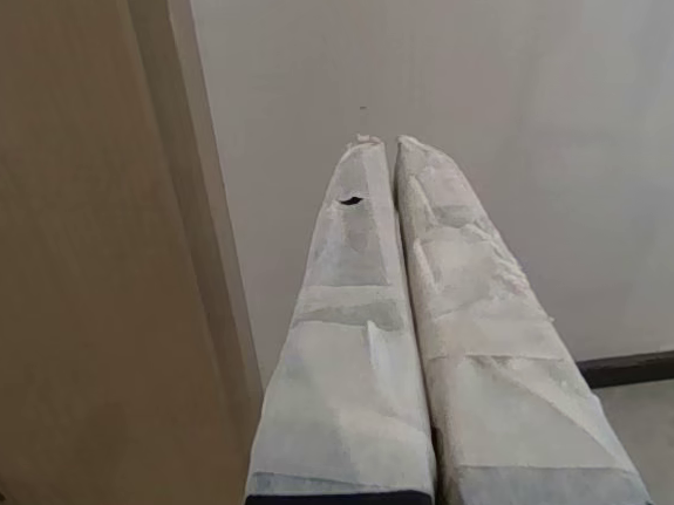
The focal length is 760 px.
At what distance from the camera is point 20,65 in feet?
1.018

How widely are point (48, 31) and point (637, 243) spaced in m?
0.578

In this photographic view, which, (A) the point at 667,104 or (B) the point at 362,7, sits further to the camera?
(A) the point at 667,104

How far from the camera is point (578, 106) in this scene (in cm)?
57.8

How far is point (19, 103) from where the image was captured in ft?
1.064

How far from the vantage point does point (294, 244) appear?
25.73 inches

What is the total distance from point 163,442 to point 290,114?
0.251 meters

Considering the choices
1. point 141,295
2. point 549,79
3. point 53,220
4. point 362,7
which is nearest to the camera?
point 53,220

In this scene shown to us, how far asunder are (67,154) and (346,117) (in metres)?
0.252

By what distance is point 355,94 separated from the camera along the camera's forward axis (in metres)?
0.541

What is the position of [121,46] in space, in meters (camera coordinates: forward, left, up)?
(0.312, 0.090, 0.086)

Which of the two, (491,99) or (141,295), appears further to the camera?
(491,99)

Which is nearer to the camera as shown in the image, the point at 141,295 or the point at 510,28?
the point at 141,295

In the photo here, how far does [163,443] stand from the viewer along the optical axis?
55.6 cm

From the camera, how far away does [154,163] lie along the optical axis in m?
0.361

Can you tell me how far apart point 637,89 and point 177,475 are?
454 millimetres

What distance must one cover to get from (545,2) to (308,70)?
0.165 meters

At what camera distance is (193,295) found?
17.24 inches

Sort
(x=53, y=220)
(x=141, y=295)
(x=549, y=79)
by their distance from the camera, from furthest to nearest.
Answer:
(x=549, y=79) > (x=141, y=295) > (x=53, y=220)

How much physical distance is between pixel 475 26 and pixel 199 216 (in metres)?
0.240

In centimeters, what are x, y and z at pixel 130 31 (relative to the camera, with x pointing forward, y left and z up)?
(30.9, 8.5, 9.2)

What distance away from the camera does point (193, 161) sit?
1.227 ft

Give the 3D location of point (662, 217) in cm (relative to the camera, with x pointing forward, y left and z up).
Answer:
(69.4, -29.3, 3.2)
